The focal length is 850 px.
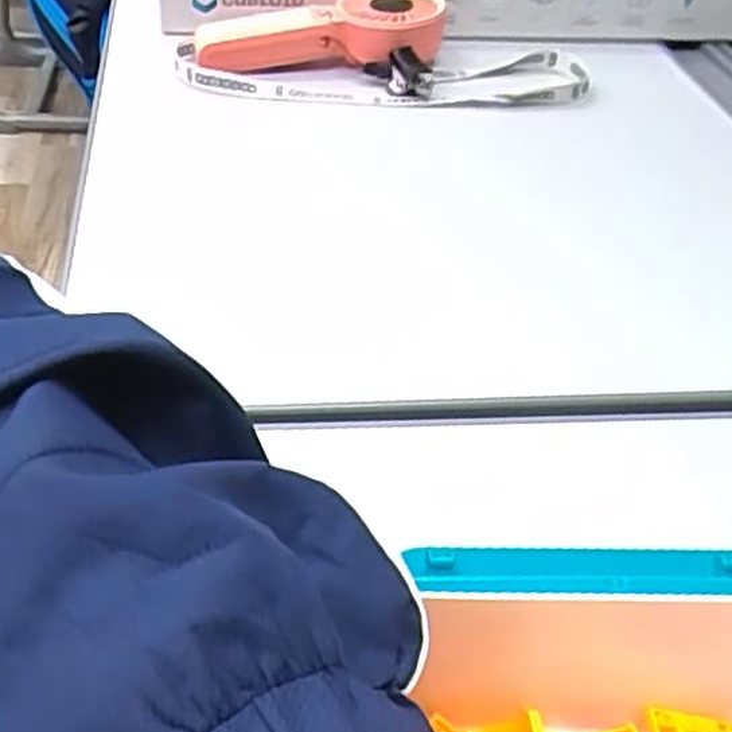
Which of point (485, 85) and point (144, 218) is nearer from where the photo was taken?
point (485, 85)

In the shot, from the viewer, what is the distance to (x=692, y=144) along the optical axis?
677 millimetres

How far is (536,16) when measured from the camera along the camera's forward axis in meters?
0.718

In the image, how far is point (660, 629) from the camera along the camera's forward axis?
0.241 metres

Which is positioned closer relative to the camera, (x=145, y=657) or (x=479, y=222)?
(x=145, y=657)

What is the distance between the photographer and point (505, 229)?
74.0 cm

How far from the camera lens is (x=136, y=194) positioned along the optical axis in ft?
2.597

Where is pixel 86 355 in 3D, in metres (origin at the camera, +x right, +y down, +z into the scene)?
(-0.069, -0.003, 0.203)

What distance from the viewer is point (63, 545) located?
16.0 cm

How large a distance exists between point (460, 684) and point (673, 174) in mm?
546

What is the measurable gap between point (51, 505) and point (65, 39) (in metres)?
1.282

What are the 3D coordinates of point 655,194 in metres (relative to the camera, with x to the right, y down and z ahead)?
(0.222, -0.132, 0.711)

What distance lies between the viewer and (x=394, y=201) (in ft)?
2.363

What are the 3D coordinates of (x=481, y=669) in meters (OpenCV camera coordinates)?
(0.033, 0.089, 0.249)

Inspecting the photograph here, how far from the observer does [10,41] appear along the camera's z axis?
6.873 ft

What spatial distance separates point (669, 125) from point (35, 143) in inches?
60.91

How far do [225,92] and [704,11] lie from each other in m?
0.383

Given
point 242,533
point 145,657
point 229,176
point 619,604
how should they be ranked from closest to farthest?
point 145,657 < point 242,533 < point 619,604 < point 229,176

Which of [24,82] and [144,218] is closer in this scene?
[144,218]

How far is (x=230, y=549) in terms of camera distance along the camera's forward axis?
0.540ft

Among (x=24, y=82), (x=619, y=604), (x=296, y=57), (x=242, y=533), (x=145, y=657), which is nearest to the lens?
(x=145, y=657)

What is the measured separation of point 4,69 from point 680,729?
2.211 metres

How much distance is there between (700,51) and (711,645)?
627 mm
